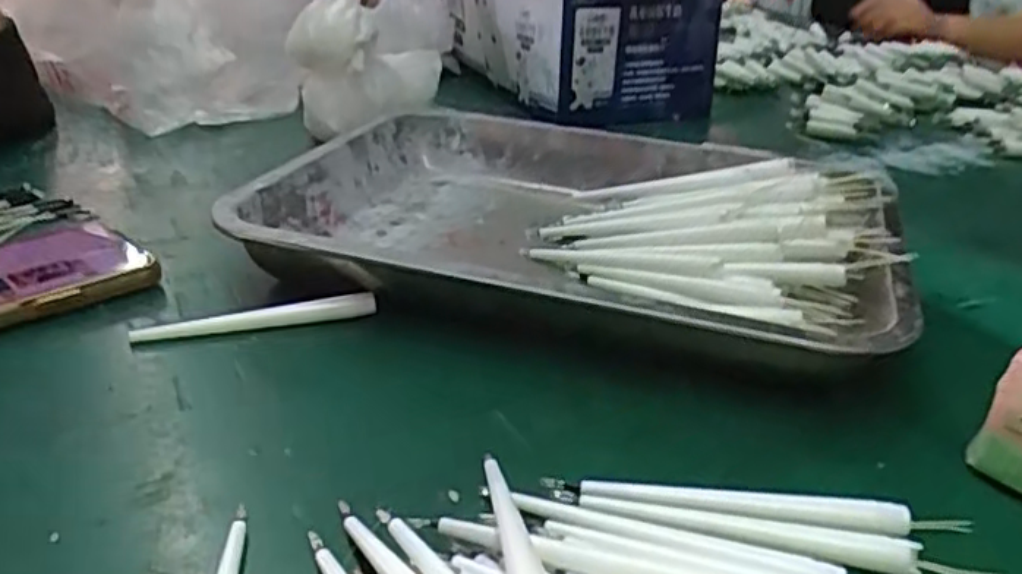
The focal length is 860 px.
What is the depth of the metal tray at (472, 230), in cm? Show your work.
Opposite edges: (213, 203), (921, 301)
Real size ≈ 41.1 cm
Apparent size = √((921 - 213)² + (301 - 203)²) = 715 px
Depth = focal length × real size / apparent size = 860 × 41.1 / 715 = 49.4 cm
